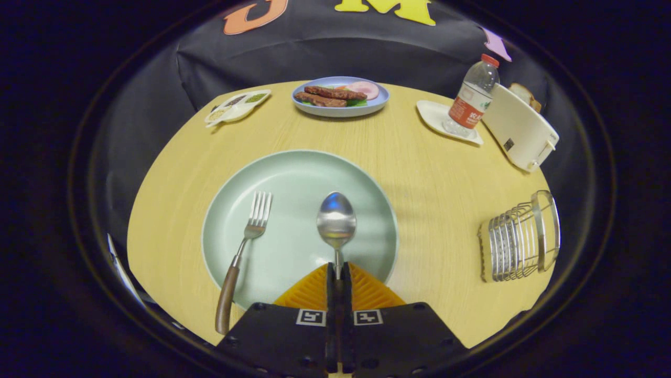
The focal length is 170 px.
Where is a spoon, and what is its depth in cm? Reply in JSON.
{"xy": [336, 218], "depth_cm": 16.5}
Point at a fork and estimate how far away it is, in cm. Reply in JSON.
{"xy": [255, 229], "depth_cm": 16.7}
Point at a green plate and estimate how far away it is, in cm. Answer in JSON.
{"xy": [301, 174], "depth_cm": 20.6}
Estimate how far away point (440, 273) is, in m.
0.146
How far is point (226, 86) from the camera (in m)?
0.463
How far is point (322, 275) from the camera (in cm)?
11.6
